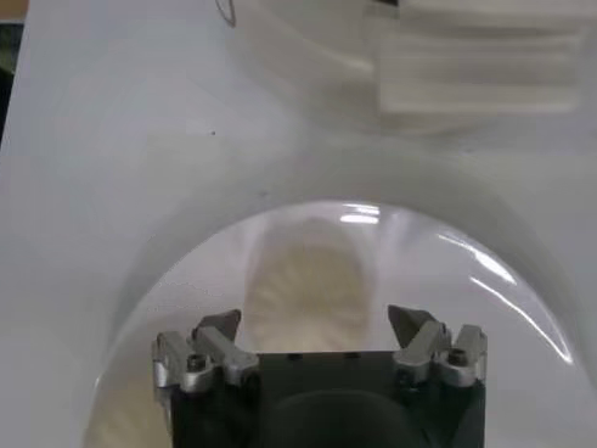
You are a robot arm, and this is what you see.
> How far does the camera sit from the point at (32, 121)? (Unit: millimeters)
The estimated depth of the point at (32, 121) from the camera is 307 millimetres.
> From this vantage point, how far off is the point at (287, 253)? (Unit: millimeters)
The point at (287, 253) has a depth from the camera of 264 millimetres.
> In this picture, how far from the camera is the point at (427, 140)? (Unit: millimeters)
The distance between the camera and the point at (427, 140) comes out to 295 millimetres.
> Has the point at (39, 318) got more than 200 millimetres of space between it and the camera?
Yes
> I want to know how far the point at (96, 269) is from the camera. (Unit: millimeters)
The distance between the lens and the point at (96, 269) is 285 millimetres.
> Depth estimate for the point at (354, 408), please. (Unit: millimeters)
The distance between the camera and the point at (354, 408) comes out to 133 millimetres.
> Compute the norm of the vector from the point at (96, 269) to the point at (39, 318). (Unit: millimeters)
distance from the point at (96, 269) to the point at (39, 318) is roughly 51 millimetres
